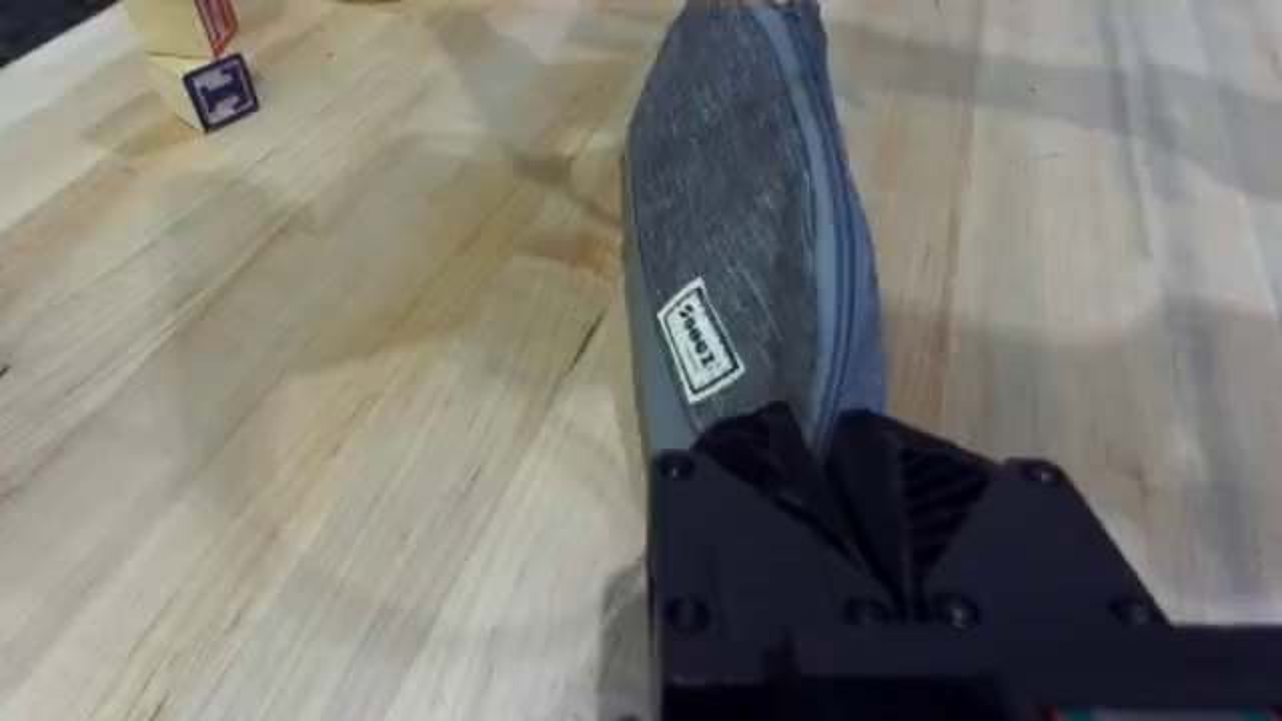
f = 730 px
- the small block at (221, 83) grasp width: 3cm
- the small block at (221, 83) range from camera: 32cm
